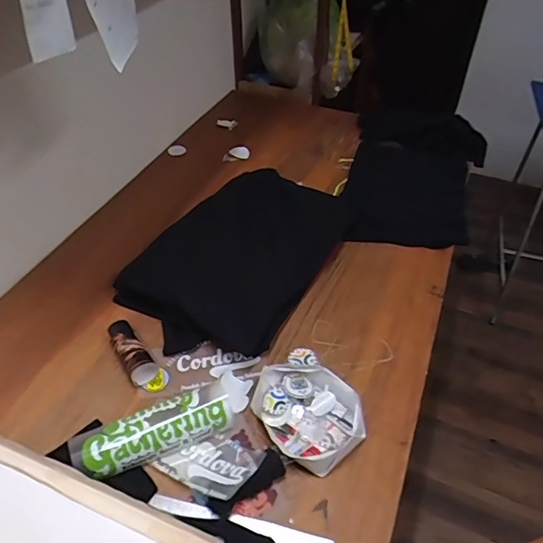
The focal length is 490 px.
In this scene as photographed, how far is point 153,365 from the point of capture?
914 mm

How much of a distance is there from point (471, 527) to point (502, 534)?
0.309 ft

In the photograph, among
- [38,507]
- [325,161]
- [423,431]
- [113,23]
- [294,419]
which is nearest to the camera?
[38,507]

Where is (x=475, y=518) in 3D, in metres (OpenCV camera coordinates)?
(0.632, 0.766, 1.507)

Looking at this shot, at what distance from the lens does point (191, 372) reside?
3.106ft

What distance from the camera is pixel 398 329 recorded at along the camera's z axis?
105.2 cm

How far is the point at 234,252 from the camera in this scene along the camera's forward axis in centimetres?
156.3

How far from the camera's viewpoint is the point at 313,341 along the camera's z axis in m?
1.00

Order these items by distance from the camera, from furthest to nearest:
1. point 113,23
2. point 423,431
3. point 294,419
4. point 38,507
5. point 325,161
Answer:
point 423,431, point 325,161, point 294,419, point 113,23, point 38,507

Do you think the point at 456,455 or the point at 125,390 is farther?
the point at 456,455

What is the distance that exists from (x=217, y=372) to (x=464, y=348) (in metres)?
1.39

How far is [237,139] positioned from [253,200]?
268 mm

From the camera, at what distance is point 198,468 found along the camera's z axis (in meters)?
0.79

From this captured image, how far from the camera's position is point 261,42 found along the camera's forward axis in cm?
173.9

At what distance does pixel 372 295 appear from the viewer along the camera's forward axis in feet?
3.63

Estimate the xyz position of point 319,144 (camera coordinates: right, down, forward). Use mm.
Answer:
(156, -417, 1600)

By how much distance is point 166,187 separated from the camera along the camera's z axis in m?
1.45

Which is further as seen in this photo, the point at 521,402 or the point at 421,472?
the point at 521,402

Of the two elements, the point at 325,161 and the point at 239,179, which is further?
the point at 325,161

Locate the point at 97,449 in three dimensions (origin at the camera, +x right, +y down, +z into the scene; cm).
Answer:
(-27.9, 28.6, 78.1)

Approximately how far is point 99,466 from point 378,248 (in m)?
0.78

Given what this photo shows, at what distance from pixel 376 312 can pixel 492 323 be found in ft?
4.23

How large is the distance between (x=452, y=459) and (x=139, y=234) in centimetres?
125.4
